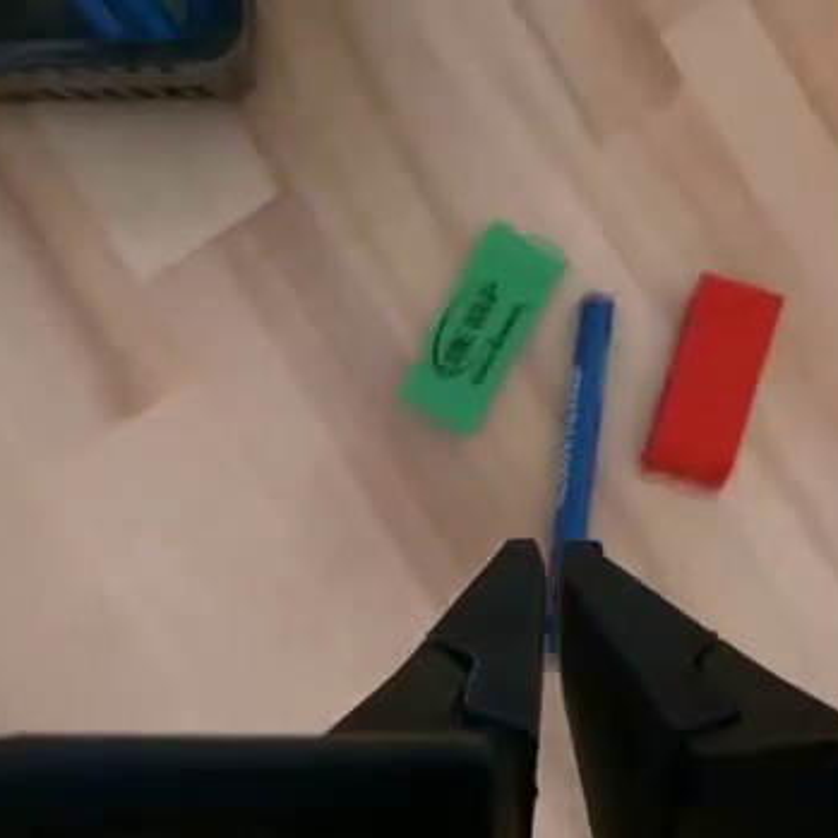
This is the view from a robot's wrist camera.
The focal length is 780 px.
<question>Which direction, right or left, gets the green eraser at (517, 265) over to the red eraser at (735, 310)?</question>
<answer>Right.</answer>
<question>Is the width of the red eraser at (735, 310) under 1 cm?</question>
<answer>No.</answer>
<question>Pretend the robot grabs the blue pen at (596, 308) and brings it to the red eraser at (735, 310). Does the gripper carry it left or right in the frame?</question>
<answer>Right.</answer>
